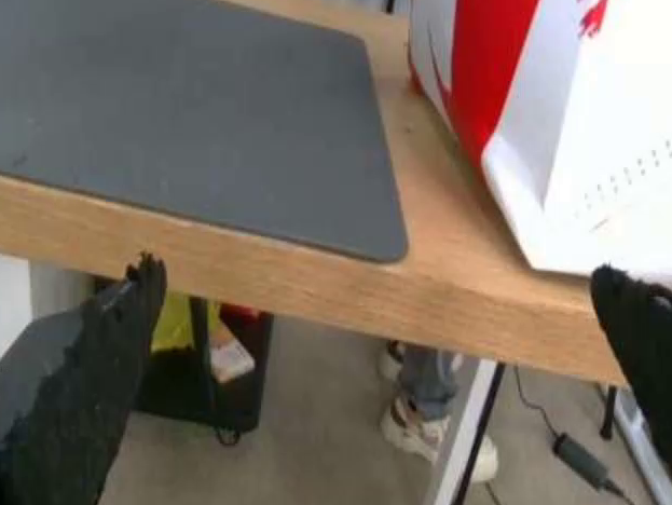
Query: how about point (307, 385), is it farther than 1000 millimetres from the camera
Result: yes
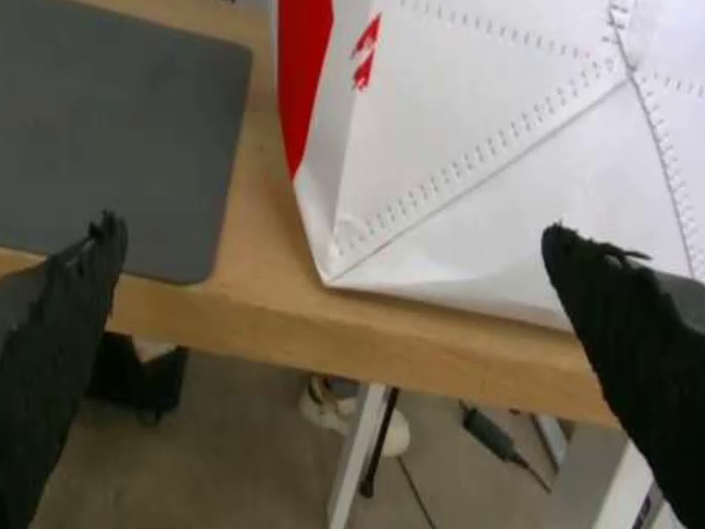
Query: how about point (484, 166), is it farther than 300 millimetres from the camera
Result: no
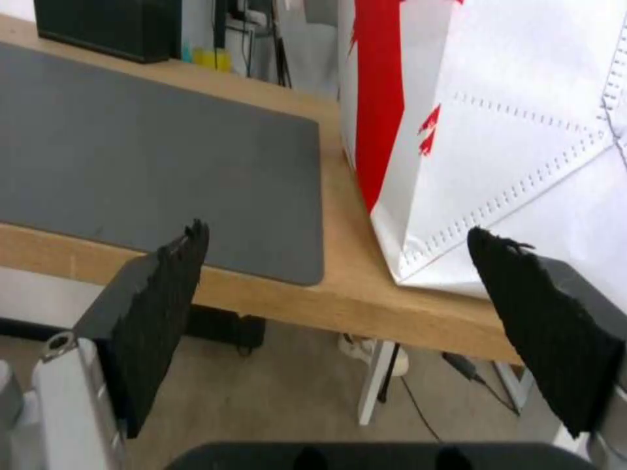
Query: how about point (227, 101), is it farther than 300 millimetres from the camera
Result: yes
